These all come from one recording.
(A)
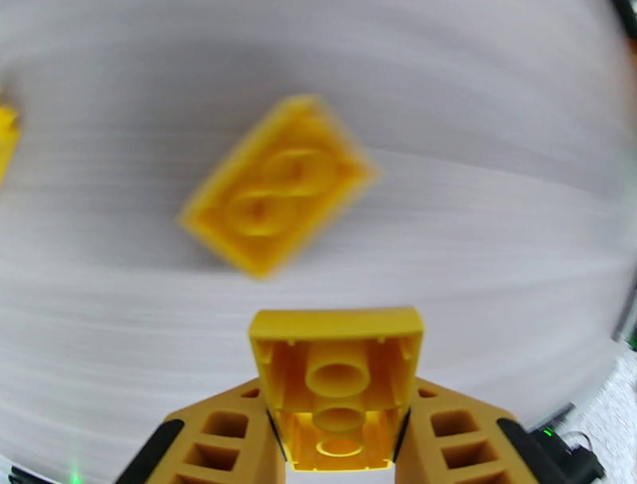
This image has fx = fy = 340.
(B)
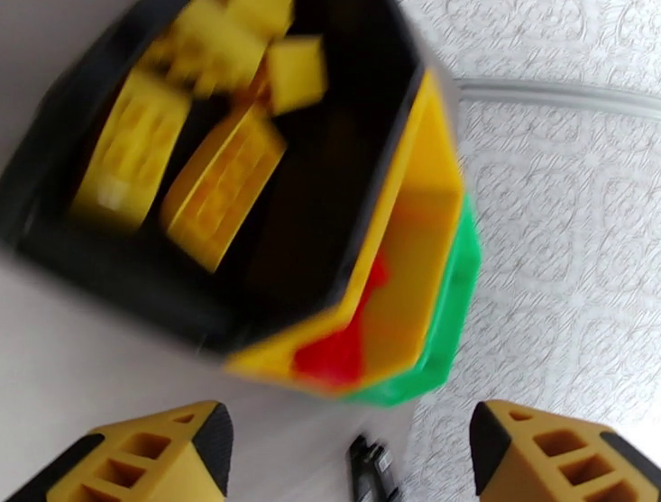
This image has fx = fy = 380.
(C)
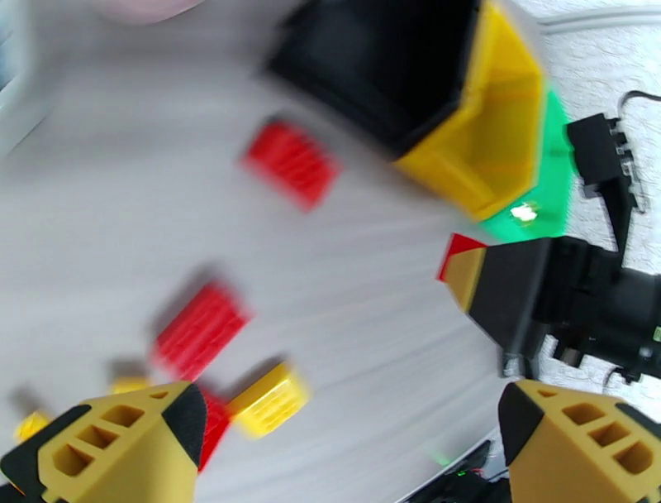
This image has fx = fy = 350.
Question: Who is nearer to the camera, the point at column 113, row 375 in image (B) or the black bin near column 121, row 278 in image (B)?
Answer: The black bin near column 121, row 278 in image (B)

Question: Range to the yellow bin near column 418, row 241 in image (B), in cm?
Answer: 27.0cm

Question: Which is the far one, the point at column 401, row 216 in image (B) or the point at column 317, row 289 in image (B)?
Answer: The point at column 401, row 216 in image (B)

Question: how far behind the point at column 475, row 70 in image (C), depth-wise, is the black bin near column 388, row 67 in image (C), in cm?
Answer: 4.4cm

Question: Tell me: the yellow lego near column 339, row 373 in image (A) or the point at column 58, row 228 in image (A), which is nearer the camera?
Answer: The yellow lego near column 339, row 373 in image (A)

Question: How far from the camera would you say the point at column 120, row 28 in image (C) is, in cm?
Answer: 14.8cm

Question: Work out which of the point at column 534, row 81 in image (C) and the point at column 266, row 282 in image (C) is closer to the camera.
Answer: The point at column 266, row 282 in image (C)

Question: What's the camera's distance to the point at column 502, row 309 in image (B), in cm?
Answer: 53.5cm

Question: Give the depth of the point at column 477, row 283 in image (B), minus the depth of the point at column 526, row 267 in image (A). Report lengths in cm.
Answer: 38.0cm

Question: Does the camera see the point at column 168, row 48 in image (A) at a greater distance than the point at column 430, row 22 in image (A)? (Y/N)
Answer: N

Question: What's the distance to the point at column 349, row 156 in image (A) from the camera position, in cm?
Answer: 9.4cm

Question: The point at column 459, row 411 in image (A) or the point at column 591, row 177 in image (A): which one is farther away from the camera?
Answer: The point at column 591, row 177 in image (A)

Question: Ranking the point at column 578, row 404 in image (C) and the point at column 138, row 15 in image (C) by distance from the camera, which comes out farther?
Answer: The point at column 138, row 15 in image (C)

